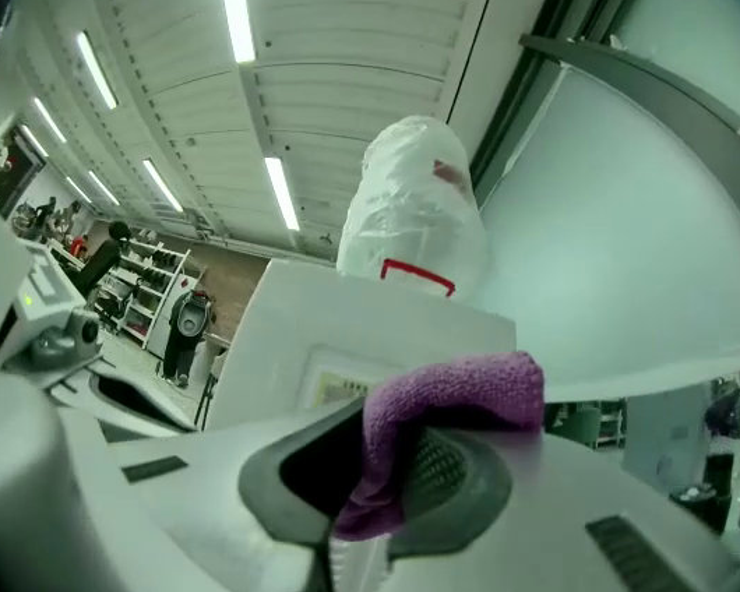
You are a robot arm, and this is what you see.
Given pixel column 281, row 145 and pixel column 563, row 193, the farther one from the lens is pixel column 281, row 145.
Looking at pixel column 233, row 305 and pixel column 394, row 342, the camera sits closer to pixel column 394, row 342.
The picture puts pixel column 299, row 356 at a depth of 0.17 m.
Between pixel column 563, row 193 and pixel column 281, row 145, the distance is 2.70 m.
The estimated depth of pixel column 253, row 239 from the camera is 4.02 m.
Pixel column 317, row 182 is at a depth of 2.51 m.
